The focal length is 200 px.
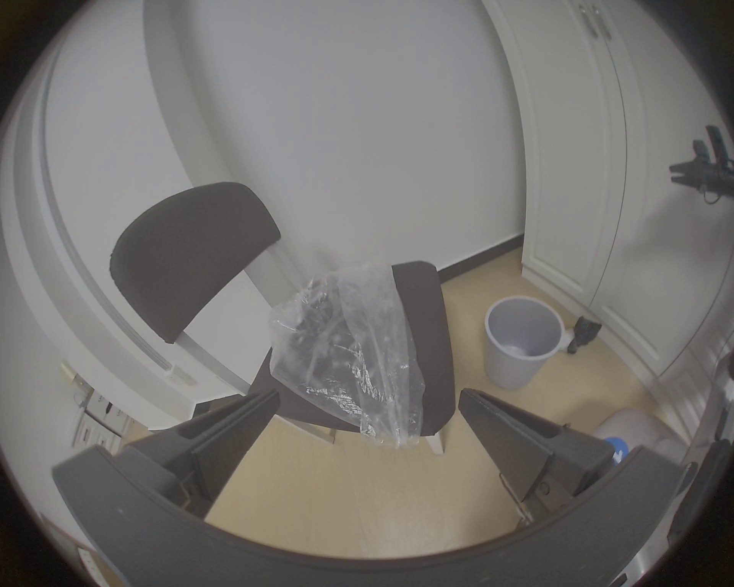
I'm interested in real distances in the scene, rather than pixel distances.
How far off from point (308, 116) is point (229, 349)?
2.825ft

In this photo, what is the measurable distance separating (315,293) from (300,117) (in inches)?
24.20

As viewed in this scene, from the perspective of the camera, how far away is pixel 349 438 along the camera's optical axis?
59.2 cm

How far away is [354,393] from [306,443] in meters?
0.61

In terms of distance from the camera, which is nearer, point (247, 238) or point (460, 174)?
point (247, 238)

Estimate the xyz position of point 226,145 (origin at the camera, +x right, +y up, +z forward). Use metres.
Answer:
(-0.487, 0.516, 0.487)

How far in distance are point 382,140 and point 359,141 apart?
0.282 feet

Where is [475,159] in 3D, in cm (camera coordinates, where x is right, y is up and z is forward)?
(48.1, 60.1, 70.3)

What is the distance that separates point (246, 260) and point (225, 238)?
0.217ft

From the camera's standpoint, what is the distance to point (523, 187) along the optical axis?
0.82 meters

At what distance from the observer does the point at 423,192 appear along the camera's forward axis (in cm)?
74.9

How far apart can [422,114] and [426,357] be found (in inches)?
33.10

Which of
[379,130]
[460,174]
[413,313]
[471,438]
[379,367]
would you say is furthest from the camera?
[460,174]

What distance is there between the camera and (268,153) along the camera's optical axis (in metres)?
0.55

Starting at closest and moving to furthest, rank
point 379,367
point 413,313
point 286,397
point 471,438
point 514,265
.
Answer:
point 379,367, point 286,397, point 413,313, point 471,438, point 514,265

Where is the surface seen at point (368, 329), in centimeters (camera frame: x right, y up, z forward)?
(0.2, -5.5, 30.3)

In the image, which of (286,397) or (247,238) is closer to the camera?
(286,397)

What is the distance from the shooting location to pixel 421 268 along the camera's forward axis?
0.46 m

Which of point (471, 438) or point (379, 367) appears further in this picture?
point (471, 438)

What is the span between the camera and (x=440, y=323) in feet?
1.05

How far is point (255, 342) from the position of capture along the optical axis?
2.019ft

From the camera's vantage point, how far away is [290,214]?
68.4 cm

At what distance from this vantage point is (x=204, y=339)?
56.7 centimetres
